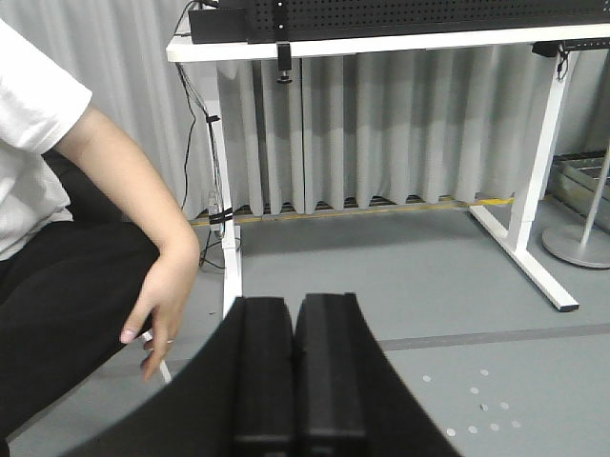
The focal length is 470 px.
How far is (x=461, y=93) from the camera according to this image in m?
1.848

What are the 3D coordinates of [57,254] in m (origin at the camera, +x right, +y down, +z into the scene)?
(-0.328, 0.062, 0.662)

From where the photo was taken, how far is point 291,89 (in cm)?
174.1

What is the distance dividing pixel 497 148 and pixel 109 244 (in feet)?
5.703

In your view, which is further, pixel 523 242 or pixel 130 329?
pixel 523 242

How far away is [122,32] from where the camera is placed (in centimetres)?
163.0

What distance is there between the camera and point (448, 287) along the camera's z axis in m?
1.554

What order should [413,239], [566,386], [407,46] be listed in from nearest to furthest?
1. [407,46]
2. [566,386]
3. [413,239]

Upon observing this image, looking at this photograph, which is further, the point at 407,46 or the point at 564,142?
the point at 564,142

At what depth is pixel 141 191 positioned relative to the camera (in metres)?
0.657

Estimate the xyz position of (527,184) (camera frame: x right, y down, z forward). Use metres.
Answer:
(0.781, -0.088, 1.562)

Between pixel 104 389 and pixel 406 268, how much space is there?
1.020 metres

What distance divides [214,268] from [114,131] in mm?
1083

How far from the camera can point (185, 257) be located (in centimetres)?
64.4

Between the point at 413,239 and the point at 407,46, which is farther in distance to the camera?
the point at 413,239

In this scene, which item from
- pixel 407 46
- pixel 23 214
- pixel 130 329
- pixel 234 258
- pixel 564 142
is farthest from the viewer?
pixel 564 142

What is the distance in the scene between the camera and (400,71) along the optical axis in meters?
1.763

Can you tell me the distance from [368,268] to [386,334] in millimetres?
333

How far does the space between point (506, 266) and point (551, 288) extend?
0.571ft

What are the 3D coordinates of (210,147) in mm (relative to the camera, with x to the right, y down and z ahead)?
(-240, -186, 1372)

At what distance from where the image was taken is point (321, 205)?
2.031 m

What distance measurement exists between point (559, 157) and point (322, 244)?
46.75 inches

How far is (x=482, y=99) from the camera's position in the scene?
1.812 meters
